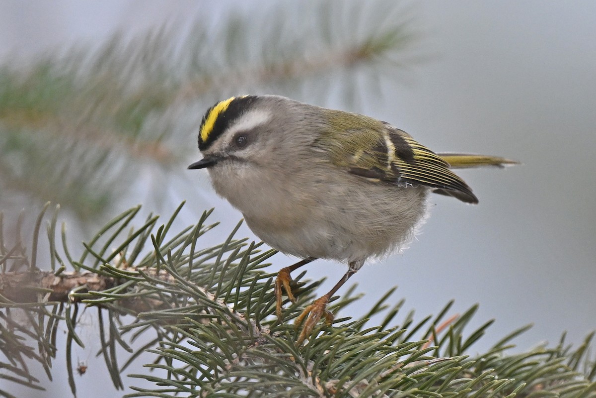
What depth would a depth sensor at the camera report for the bird? (Unit: centimetres)

~21.1 cm

